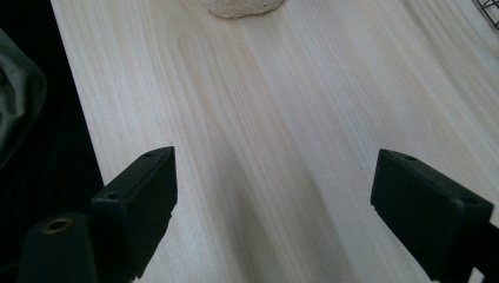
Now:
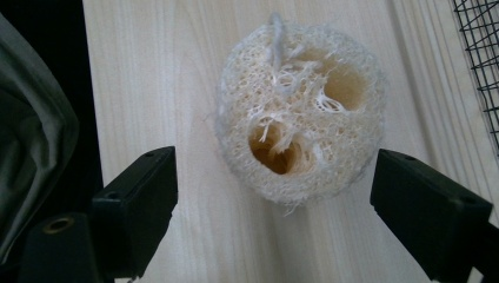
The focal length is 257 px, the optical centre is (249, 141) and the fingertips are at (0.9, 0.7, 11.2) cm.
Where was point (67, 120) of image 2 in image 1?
[34, 72]
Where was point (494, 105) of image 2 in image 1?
out of view
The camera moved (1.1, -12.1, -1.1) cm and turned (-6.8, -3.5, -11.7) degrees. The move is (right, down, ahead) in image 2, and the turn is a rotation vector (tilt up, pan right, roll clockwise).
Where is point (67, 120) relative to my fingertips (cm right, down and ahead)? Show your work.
Same point in image 1: (34, 72)
Lens distortion: small
With the camera's turn undone = (34, 72) rotated by (6.8, 3.5, 11.7) degrees = (71, 1)
Parallax in y = 1 - 120 = -119 px
Pixels from centre = 1 - 141 = -140 px
Depth = (focal length · move down - pixels from centre · move ahead) / parallax = (257 · (-12.1) - (-140) · (-1.1)) / (-119) = (-3109.7 - 154) / (-119) = -3263.7 / (-119) = 27.4 cm
Right of the camera ≈ -19.6 cm
Down from the camera ≈ -2.2 cm
Offset = (right, down, depth) - fingertips = (-19.6, -2.2, 27.4) - (0.9, 0.7, 11.2) = (-20.5, -2.9, 16.2) cm
Between the fingers? no
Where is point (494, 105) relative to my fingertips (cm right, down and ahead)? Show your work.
Same point in image 1: out of view, so can't triangulate
Depth by eye ≈ 15.6 cm
Right of the camera ≈ 15.1 cm
Down from the camera ≈ -2.2 cm
Offset = (right, down, depth) - fingertips = (15.1, -2.2, 15.6) - (0.9, 0.7, 11.2) = (14.2, -2.9, 4.4) cm
Between the fingers? no
